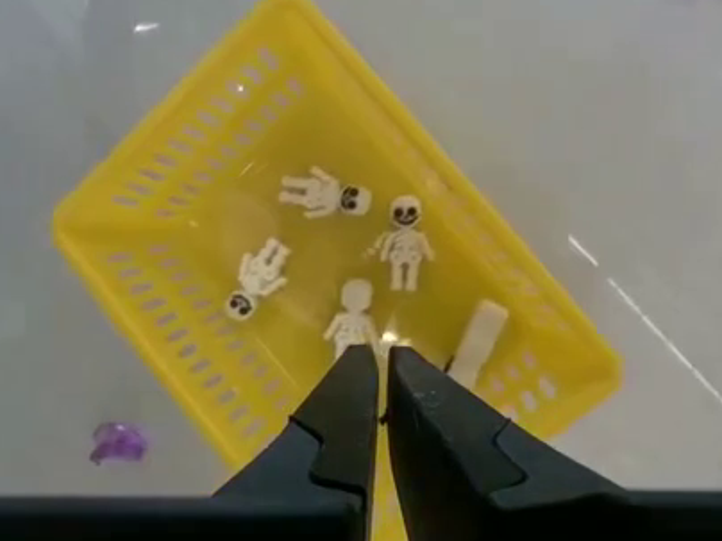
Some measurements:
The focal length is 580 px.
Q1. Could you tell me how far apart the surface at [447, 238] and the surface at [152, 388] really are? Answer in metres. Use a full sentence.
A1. The 3D distance between the surface at [447, 238] and the surface at [152, 388] comes to 0.140 m.

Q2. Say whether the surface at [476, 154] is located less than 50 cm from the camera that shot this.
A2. yes

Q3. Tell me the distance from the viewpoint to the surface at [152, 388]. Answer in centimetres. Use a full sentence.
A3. The distance between the lens and the surface at [152, 388] is 24.6 cm.

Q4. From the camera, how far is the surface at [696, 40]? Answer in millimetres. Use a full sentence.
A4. Relative to the camera, the surface at [696, 40] sits at a depth of 207 mm.

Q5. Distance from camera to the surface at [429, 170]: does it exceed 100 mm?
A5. yes

